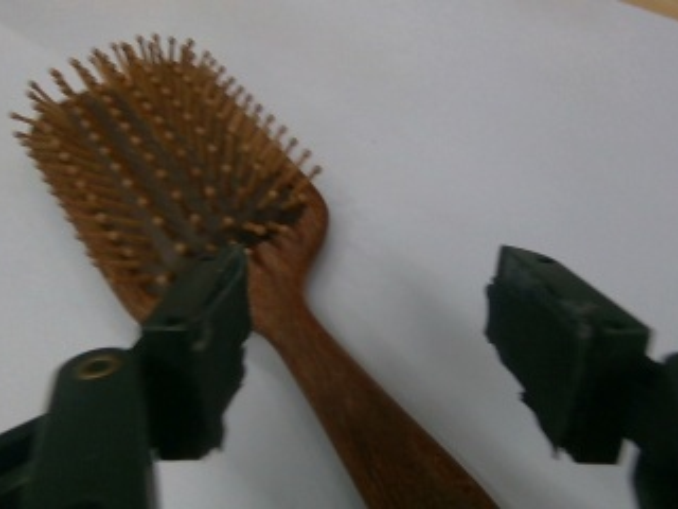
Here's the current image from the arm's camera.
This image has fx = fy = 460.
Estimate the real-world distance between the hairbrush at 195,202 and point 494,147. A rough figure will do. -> About 14 cm apart.
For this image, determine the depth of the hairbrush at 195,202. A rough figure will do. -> Depth: 16 cm.
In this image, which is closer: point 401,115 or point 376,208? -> That would be point 376,208.
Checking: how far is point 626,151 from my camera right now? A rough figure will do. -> Somewhere near 21 cm.
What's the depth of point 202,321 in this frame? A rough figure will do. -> Roughly 7 cm.
